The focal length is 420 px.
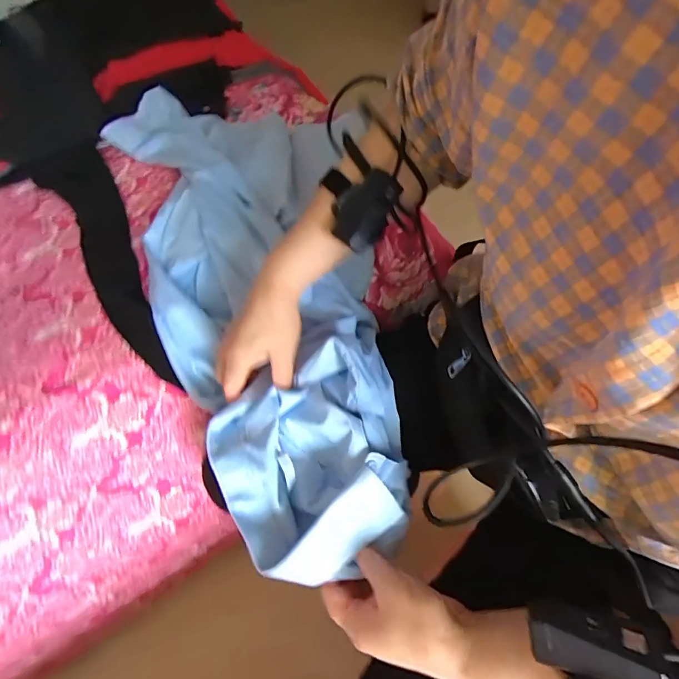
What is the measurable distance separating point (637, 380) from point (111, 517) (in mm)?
591

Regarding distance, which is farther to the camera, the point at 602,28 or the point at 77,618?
the point at 77,618

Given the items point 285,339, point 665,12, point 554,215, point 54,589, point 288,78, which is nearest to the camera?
point 665,12

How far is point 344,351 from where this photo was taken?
422mm

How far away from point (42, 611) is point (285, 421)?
1.405ft

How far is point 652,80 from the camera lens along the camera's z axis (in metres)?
0.170

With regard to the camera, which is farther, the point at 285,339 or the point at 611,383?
the point at 285,339

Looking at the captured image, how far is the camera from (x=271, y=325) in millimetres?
403

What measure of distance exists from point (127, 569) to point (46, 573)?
92 millimetres

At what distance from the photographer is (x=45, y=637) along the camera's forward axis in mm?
552

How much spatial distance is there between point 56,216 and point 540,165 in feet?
2.112

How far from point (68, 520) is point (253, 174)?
492 mm

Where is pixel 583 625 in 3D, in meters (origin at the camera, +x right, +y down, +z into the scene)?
(0.150, 0.176, 0.255)

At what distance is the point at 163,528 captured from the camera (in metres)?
0.556

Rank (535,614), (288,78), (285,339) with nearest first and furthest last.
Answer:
(535,614), (285,339), (288,78)

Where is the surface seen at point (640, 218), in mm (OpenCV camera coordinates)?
(146, -59, 201)

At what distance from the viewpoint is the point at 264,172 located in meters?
0.544

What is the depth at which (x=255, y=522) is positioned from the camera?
0.382m

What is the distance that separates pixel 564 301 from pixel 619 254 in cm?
4.2

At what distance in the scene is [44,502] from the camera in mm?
493

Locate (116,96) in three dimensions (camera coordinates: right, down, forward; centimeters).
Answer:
(-36.8, -40.0, 68.6)

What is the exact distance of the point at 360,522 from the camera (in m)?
0.370

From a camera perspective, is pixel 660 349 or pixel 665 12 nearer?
pixel 665 12
